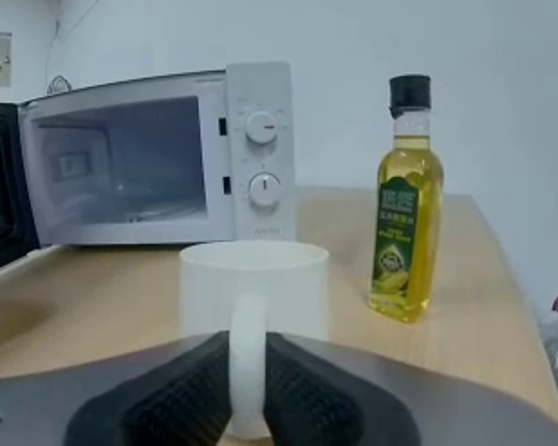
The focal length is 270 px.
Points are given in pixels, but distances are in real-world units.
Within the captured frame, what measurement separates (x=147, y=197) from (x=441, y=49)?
2.839ft

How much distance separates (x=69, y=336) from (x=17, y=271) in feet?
0.717

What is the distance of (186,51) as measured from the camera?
42.03 inches

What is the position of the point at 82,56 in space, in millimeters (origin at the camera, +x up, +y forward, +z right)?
(1261, 1559, -1507)

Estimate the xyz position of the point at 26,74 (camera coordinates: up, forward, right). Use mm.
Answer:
(1338, 1703, -2345)

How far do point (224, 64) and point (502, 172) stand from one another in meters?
1.053

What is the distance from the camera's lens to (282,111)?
0.303 m

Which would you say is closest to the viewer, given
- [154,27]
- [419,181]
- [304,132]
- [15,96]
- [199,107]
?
[419,181]

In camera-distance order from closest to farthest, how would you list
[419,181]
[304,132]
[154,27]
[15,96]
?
[419,181]
[304,132]
[154,27]
[15,96]

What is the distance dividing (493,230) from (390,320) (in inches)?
27.66

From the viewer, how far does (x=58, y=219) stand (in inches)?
14.48

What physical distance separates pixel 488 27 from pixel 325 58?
0.500 meters

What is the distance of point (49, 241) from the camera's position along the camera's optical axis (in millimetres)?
355

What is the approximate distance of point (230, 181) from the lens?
359 millimetres

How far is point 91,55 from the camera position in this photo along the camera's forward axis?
58.58 inches

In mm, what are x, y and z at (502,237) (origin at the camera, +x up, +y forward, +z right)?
(-54, 684, 649)

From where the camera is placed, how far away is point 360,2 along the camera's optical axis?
69.1cm

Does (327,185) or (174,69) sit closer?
(327,185)

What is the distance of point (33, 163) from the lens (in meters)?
0.321

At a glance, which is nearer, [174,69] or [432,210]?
[432,210]

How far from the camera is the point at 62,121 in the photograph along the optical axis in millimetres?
374

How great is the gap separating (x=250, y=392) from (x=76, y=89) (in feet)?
1.368
